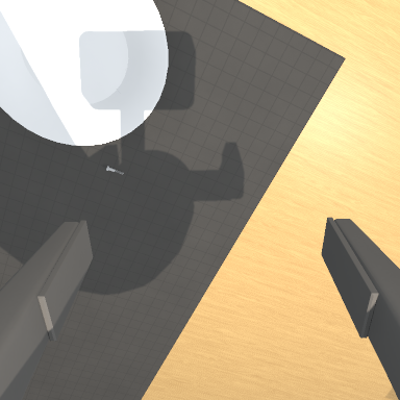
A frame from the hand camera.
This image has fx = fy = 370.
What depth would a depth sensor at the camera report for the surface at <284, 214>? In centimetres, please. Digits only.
132.5
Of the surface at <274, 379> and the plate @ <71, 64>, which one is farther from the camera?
surface at <274, 379>
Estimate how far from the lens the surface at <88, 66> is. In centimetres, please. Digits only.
35.4
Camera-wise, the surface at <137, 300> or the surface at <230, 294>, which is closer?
surface at <137, 300>
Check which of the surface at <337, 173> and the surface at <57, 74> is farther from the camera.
surface at <337, 173>
